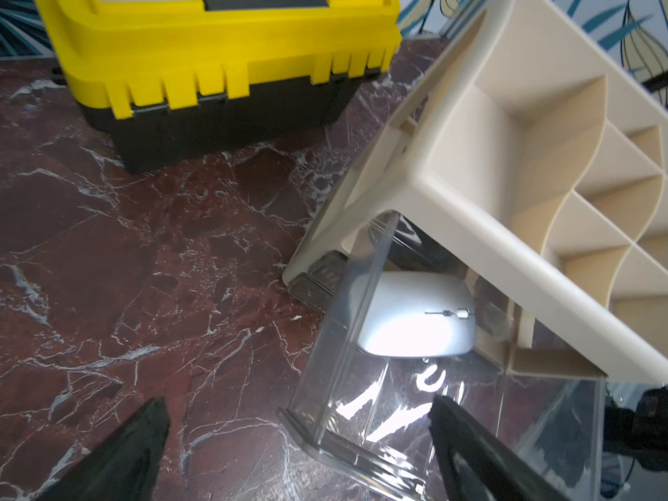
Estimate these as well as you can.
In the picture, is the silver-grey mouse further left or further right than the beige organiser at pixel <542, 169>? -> left
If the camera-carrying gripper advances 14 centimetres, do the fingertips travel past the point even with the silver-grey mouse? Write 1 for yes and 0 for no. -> 1
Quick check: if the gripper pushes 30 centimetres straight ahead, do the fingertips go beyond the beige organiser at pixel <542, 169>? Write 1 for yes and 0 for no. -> 1
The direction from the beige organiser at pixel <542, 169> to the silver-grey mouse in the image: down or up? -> down
